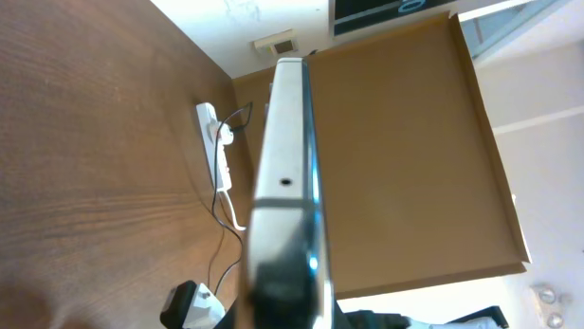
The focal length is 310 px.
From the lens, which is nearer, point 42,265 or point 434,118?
point 42,265

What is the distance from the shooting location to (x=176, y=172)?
54.1 centimetres

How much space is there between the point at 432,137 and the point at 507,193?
28.2cm

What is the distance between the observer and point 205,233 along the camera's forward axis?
590 millimetres

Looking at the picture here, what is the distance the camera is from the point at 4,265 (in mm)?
236

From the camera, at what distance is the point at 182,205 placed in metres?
0.53

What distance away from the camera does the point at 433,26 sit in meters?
1.04

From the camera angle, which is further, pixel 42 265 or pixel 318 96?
pixel 318 96

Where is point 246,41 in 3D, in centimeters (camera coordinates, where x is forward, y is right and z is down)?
(87.5, -12.8, -35.0)

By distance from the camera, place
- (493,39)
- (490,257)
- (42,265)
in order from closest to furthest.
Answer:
(42,265) → (490,257) → (493,39)

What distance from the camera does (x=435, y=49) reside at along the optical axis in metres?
1.03

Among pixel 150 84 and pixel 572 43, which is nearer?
pixel 150 84

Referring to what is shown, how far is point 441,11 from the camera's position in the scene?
1.03 meters

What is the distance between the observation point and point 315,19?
85.7 cm

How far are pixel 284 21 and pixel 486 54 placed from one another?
2.06 meters

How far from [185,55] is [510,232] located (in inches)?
42.36

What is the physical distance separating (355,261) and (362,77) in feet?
2.04

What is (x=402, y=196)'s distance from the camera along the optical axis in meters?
1.00

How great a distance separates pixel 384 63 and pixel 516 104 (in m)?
2.16

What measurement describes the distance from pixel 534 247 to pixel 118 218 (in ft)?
10.56

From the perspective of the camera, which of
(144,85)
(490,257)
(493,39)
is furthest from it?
(493,39)

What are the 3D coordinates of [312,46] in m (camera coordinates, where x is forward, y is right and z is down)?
(1.046, 0.069, -0.398)

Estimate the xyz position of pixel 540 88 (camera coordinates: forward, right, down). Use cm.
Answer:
(251.4, 205.3, -62.5)
